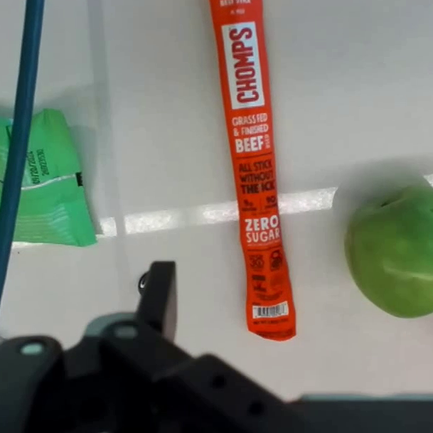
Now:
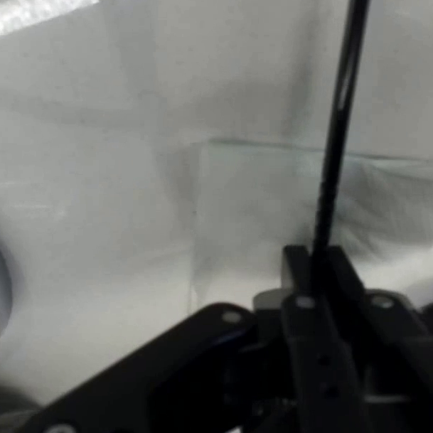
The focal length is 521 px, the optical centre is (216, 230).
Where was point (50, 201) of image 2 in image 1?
hidden
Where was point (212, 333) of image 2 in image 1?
on the gripper
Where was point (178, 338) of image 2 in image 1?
on the gripper
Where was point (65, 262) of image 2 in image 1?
hidden
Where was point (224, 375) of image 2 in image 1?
on the gripper
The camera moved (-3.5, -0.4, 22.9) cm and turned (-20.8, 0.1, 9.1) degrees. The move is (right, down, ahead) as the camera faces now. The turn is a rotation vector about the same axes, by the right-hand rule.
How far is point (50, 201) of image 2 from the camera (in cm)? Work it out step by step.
In image 1: hidden, so can't triangulate
Depth by eye ~ 17.0 cm
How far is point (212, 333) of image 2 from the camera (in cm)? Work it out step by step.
In image 1: it moves with the camera, so can't triangulate
Depth by eye ~ 11.4 cm
